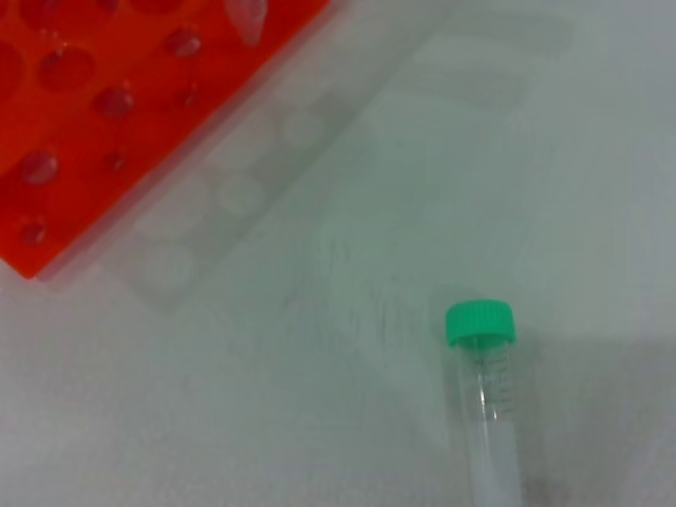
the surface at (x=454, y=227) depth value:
25 cm.
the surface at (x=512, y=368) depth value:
22 cm.
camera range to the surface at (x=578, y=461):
21 cm.
